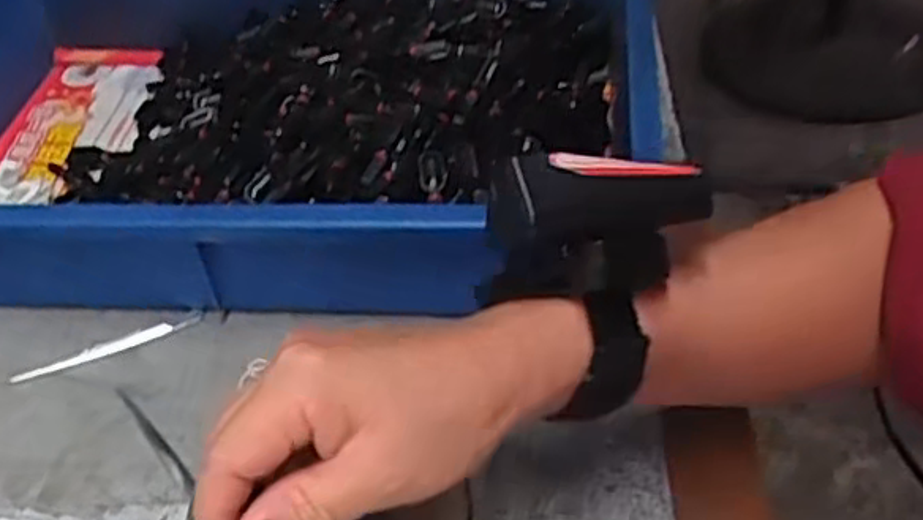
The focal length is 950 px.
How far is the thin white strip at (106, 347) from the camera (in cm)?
50.2
